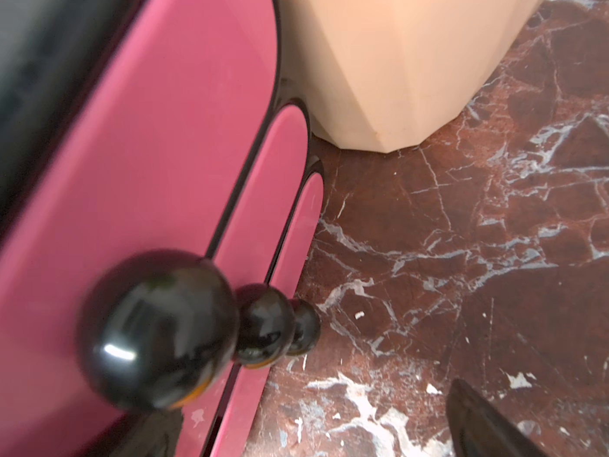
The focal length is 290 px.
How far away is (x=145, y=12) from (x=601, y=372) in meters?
0.26

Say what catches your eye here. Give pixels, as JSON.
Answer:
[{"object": "top round black knob", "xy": [157, 330]}]

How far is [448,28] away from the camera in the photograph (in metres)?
0.11

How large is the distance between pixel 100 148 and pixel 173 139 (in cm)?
1.7

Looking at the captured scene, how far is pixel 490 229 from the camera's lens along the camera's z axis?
0.650 ft

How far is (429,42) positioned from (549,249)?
0.15 m

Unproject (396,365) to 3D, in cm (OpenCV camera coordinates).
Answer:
(5.9, 8.1, 18.6)

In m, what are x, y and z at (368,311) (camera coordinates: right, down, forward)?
(0.043, 0.052, 0.198)

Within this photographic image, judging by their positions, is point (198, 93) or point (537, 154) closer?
point (198, 93)

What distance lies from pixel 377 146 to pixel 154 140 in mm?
172

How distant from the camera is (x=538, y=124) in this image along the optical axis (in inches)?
8.34

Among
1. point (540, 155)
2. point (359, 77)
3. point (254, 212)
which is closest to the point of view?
point (254, 212)

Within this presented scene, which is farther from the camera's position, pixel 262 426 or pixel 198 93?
pixel 262 426

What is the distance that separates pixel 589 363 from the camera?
168 mm

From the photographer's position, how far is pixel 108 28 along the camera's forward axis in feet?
0.17

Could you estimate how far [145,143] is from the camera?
2.40 inches

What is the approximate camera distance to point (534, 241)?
19.1cm

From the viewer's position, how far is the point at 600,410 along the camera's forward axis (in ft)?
0.53
